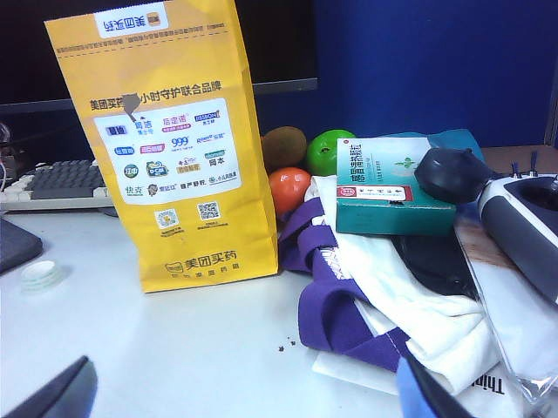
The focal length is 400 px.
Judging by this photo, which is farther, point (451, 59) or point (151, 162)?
point (451, 59)

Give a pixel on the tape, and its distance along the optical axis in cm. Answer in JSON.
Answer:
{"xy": [41, 277], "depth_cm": 46.9}

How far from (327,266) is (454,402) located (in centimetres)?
27.4

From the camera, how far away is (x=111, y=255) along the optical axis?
0.524m

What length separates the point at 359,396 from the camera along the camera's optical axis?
291 mm

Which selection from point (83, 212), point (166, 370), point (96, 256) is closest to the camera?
point (166, 370)

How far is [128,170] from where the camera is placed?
1.195ft

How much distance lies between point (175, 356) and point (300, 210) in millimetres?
198

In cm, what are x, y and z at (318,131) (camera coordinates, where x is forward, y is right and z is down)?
(71.1, 6.2, -13.6)

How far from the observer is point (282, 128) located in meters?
0.547

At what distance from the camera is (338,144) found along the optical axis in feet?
1.553

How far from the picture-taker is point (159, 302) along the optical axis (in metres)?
0.420

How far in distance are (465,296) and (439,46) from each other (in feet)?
1.463

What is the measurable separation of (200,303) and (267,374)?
124mm

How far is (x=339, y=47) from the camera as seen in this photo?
0.642 m

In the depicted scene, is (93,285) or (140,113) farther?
(93,285)

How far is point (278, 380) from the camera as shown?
0.311 m

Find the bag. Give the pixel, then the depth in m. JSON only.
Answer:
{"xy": [182, 147], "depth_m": 0.354}

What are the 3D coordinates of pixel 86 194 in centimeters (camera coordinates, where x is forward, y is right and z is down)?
(64.7, -32.0, -2.1)
